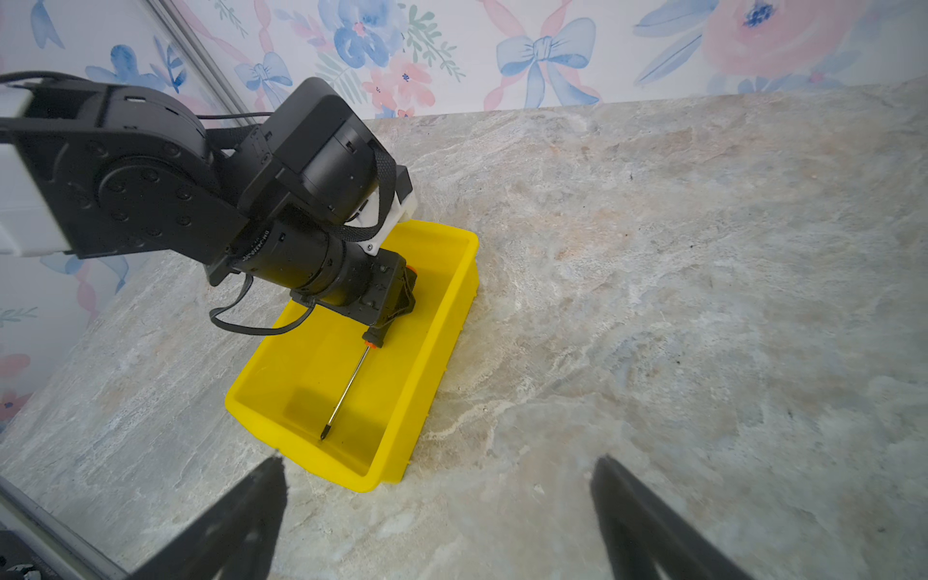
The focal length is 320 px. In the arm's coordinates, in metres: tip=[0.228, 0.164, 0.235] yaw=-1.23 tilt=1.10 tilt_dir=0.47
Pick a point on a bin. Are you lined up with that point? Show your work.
Bin: at (311, 452)
Where the gripper would land if lowered vertically: (504, 513)
Gap right in the picture ≈ -0.147 m
Gap up in the picture ≈ 0.040 m
Picture right, in the arm's axes = (cos(yaw), sin(yaw)) = (cos(-1.23), sin(-1.23)) = (0.334, -0.942)
Picture up, in the arm's axes = (-sin(yaw), cos(yaw)) = (0.942, 0.334)
Move = gap right · picture right + gap up · picture up = -0.147 · (0.334, -0.942) + 0.040 · (0.942, 0.334) = (-0.011, 0.152) m
New position = tip + move = (0.228, 0.164) + (-0.011, 0.152) = (0.217, 0.316) m
Length of the move = √((-0.011)² + 0.152²) = 0.152 m
Lined up (within 0.02 m)? 0.152 ≥ 0.02, so no
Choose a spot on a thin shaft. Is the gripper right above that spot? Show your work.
Thin shaft: at (346, 392)
Where the gripper would land if lowered vertically: (504, 513)
Gap right in the picture ≈ -0.160 m
Gap up in the picture ≈ 0.110 m
Picture right, in the arm's axes = (cos(yaw), sin(yaw)) = (cos(-1.23), sin(-1.23)) = (0.334, -0.942)
Picture up, in the arm's axes = (-sin(yaw), cos(yaw)) = (0.942, 0.334)
Move = gap right · picture right + gap up · picture up = -0.160 · (0.334, -0.942) + 0.110 · (0.942, 0.334) = (0.050, 0.187) m
New position = tip + move = (0.228, 0.164) + (0.050, 0.187) = (0.278, 0.351) m
Length of the move = √(0.050² + 0.187²) = 0.194 m
Lined up (within 0.02 m)? 0.194 ≥ 0.02, so no
